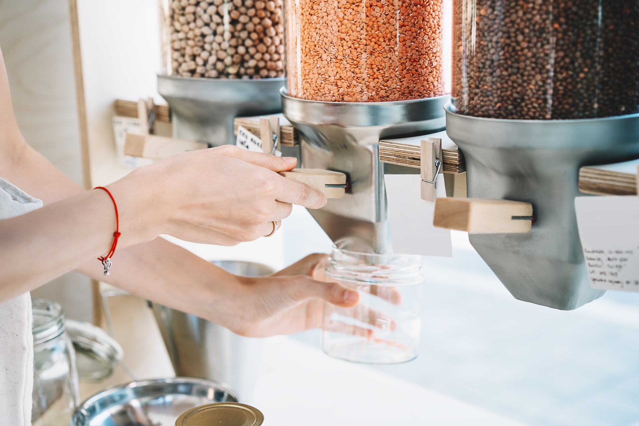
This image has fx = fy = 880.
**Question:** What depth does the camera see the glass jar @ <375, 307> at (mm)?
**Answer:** 1050 mm

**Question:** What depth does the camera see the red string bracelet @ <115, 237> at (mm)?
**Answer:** 835 mm

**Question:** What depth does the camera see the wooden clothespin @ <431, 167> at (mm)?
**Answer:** 871 mm

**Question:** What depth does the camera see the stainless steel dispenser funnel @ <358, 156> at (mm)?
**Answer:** 947 mm

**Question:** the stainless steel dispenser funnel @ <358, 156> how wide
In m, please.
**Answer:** 0.145 m

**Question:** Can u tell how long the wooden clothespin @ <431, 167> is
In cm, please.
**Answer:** 6.3 cm

